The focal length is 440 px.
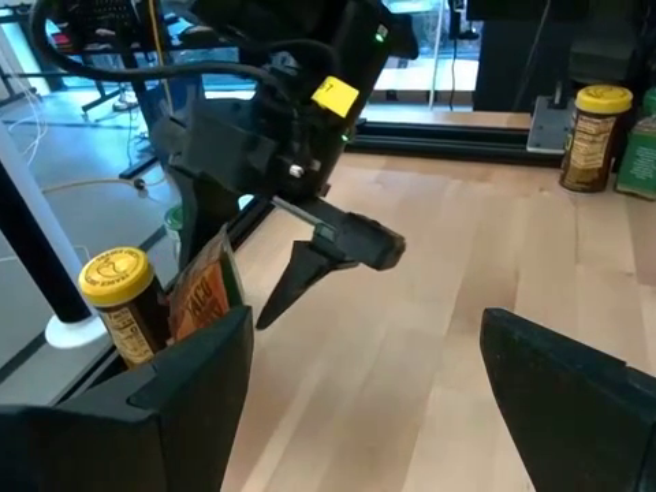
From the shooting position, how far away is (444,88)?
2952 millimetres

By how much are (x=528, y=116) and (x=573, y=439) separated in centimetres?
70.7

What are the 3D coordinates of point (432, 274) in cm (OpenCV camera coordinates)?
(10.0, 2.7, 42.7)

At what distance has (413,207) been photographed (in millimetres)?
524

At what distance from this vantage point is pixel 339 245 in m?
0.251

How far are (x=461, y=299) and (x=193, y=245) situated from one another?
0.234 m

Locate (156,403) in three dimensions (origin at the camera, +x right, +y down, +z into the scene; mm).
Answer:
(-24, 22, 60)

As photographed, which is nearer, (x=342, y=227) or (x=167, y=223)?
(x=342, y=227)

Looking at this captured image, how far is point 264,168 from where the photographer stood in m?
0.234

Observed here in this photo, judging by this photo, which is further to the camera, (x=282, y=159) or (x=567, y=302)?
(x=567, y=302)

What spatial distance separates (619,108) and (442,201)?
196mm

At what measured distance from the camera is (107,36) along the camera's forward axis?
2.068 metres

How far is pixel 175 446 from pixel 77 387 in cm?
33.6

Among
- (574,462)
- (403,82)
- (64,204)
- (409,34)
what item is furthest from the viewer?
(403,82)

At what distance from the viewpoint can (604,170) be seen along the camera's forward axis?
490 mm

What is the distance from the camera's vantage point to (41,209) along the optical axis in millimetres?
1386

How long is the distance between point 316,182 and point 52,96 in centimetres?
490.7

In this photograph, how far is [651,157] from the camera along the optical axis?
45.9 cm

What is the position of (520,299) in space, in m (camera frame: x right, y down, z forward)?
(0.166, 0.047, 0.386)

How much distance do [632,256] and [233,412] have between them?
0.445 m

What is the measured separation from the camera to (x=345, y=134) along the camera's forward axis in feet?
0.896

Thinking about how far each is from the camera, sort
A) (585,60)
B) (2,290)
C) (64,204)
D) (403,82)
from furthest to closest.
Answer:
1. (403,82)
2. (64,204)
3. (2,290)
4. (585,60)
